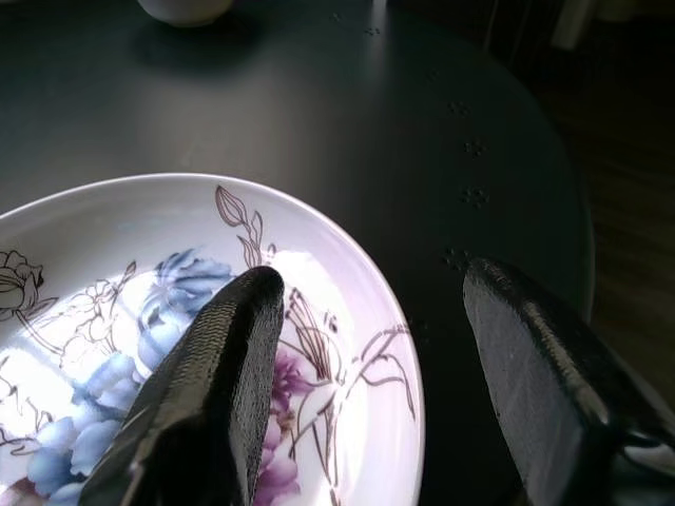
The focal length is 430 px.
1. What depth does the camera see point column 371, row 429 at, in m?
roughly 0.143 m
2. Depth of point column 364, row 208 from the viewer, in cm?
roughly 24.2 cm
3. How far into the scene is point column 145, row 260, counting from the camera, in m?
roughly 0.196 m
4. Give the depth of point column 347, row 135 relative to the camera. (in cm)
roughly 29.9 cm
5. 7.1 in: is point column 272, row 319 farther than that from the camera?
nope
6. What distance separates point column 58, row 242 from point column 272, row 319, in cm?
roughly 14.3 cm
